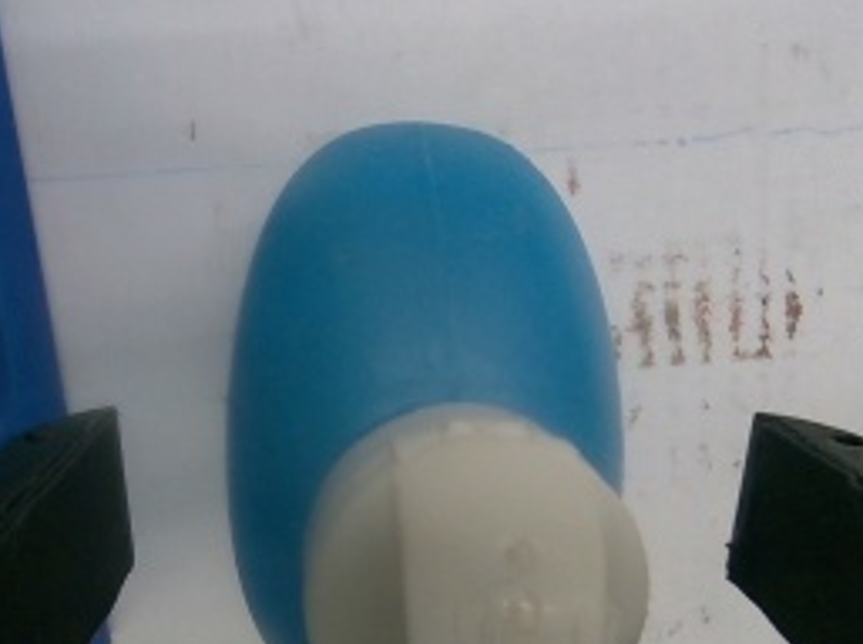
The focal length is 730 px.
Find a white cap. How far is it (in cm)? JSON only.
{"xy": [478, 565], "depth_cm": 6.1}
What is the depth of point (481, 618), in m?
0.06
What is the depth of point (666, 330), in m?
0.26
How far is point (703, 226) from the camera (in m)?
0.25
